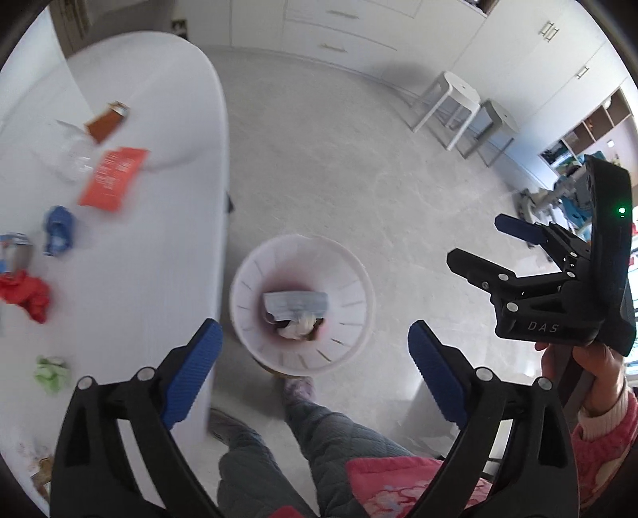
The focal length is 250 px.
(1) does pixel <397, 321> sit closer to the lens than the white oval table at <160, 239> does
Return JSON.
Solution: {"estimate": false}
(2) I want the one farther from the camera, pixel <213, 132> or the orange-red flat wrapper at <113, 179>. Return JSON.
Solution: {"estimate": "pixel <213, 132>"}
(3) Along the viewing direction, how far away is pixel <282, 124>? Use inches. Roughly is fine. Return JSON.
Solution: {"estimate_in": 45}
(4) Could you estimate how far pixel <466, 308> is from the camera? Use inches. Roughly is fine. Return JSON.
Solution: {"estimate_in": 43}
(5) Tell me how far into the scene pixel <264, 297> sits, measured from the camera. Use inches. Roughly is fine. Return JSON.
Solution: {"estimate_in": 23}
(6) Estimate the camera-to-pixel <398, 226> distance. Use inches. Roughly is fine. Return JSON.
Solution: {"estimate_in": 44}
